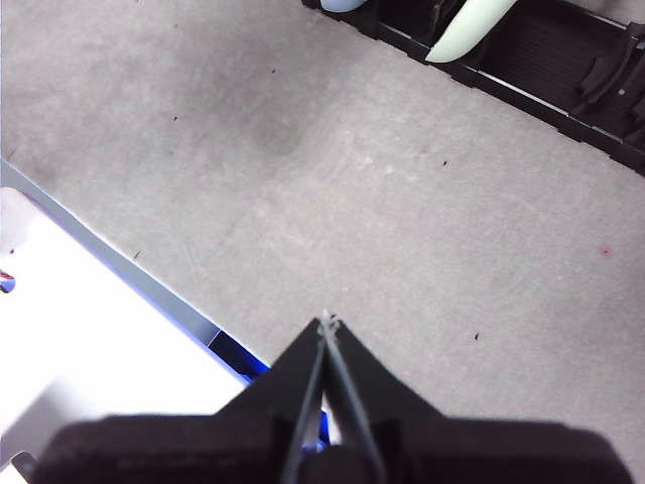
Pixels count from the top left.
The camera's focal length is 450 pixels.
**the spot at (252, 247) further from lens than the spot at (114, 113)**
No.

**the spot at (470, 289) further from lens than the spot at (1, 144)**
No.

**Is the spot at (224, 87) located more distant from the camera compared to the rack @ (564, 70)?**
Yes.

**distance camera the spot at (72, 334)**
47.9 centimeters.

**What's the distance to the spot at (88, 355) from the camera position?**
47.2 centimeters.

